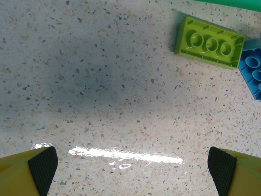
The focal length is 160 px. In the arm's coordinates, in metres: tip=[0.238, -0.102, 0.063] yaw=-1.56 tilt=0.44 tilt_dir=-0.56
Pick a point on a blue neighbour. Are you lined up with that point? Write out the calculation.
Blue neighbour: pixel (252, 75)
Going straight down, the gripper lands at: (118, 129)
Offset right in the picture ≈ 0.136 m
Offset up in the picture ≈ 0.050 m
Picture right, in the arm's axes = (cos(yaw), sin(yaw)) = (cos(-1.56), sin(-1.56)) = (0.011, -1.000)
Picture up, in the arm's axes = (-sin(yaw), cos(yaw)) = (1.000, 0.011)
Move = offset right × picture right + offset up × picture up = 0.136 × (0.011, -1.000) + 0.050 × (1.000, 0.011) = (0.051, -0.135) m
New position = tip + move = (0.238, -0.102) + (0.051, -0.135) = (0.289, -0.237) m
Distance to move = √(0.051² + (-0.135)²) = 0.144 m
Lined up (within 0.02 m)? 0.144 ≥ 0.02, so no
